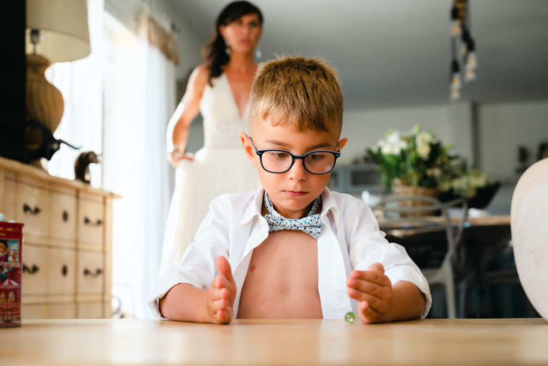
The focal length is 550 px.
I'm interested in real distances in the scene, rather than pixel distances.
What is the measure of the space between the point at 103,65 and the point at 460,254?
2573 mm

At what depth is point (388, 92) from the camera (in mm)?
8390

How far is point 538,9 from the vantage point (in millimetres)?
5499

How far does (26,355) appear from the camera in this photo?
33 centimetres

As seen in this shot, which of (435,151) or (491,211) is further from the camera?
(491,211)

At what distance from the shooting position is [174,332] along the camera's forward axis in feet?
1.63

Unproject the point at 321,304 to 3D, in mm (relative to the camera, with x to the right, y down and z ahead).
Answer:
(90, 230, 1035)

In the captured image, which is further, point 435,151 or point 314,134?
point 435,151

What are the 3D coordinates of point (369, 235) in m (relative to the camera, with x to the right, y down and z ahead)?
(0.18, 0.10, 1.03)

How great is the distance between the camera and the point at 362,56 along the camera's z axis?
682 cm

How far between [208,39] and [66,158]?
3.20 metres

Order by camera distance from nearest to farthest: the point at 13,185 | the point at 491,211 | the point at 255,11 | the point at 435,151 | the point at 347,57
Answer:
1. the point at 13,185
2. the point at 255,11
3. the point at 435,151
4. the point at 347,57
5. the point at 491,211

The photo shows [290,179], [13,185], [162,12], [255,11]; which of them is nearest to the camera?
[290,179]

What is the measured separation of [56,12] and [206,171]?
916 millimetres

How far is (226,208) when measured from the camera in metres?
1.09

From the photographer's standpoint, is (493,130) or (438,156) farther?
(493,130)

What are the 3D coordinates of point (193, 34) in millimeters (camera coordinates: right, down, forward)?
(-867, -1584, 5866)

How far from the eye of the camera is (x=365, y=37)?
6.16 metres

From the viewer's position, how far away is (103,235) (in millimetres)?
2465

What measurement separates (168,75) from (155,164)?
91cm

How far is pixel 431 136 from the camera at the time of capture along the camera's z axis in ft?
10.4

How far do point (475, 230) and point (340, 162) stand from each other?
636cm

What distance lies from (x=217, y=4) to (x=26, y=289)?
395 centimetres
